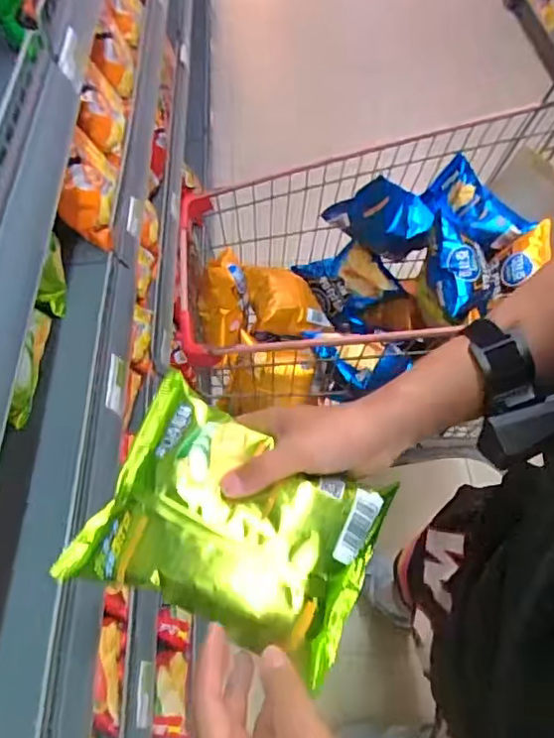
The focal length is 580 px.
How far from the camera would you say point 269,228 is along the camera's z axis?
1.077m

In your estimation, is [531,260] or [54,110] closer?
[54,110]

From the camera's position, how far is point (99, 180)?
838 millimetres

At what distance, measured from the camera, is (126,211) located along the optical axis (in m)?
0.932

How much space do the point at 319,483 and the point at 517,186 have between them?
87.6 cm

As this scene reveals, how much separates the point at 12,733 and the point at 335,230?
0.931 meters

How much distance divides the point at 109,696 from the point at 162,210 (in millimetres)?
985

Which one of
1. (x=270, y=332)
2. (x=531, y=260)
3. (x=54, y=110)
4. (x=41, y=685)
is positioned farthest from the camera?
(x=270, y=332)

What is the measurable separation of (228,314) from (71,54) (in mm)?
470

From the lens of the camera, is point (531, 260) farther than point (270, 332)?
No

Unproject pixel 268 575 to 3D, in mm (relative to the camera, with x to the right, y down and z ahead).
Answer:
(-6, 135, 379)

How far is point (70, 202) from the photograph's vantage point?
2.661ft

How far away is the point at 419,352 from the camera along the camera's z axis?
0.857m

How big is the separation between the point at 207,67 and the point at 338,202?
52.22 inches

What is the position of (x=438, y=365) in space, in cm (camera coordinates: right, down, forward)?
(11.5, -0.2, 41.3)

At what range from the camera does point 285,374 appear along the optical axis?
0.998m

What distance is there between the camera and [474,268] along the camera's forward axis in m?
0.879

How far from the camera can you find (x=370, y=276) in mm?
1072

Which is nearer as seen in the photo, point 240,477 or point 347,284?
point 240,477

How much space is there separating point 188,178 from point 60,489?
1.033 metres

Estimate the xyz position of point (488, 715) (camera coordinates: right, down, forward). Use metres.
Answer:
(0.168, 0.275, 0.460)

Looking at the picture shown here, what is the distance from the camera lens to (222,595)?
378 millimetres

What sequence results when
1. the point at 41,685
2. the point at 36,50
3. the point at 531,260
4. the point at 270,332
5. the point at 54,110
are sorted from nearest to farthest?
the point at 36,50 < the point at 54,110 < the point at 41,685 < the point at 531,260 < the point at 270,332
